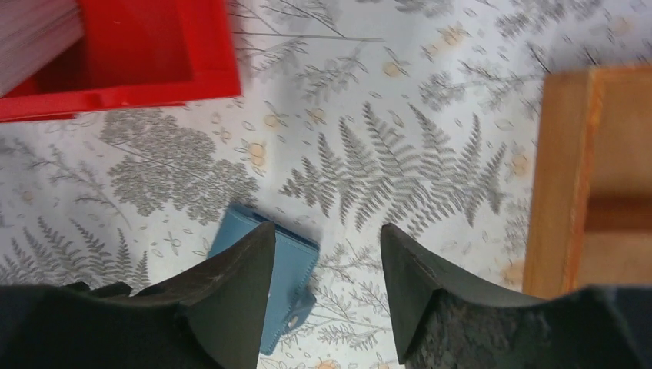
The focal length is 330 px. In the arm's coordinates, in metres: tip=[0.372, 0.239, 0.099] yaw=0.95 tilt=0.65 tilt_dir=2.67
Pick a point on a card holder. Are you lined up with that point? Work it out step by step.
Card holder: at (297, 265)
Spot straight below the gripper: (344, 182)
Offset right in the picture ≈ -0.032 m
Offset up in the picture ≈ -0.056 m
Picture right, in the arm's axes = (cos(yaw), sin(yaw)) = (cos(0.95), sin(0.95)) = (0.582, 0.813)
Picture up, in the arm's axes = (-sin(yaw), cos(yaw)) = (-0.813, 0.582)
Move = offset right * picture right + offset up * picture up = -0.032 * (0.582, 0.813) + (-0.056) * (-0.813, 0.582) = (0.027, -0.059) m
Goal = tip + move = (0.372, 0.239) + (0.027, -0.059) = (0.399, 0.180) m
Length of the move = sqrt(0.027^2 + (-0.059)^2) = 0.065 m
Lined up (within 0.02 m)? 0.065 >= 0.02, so no
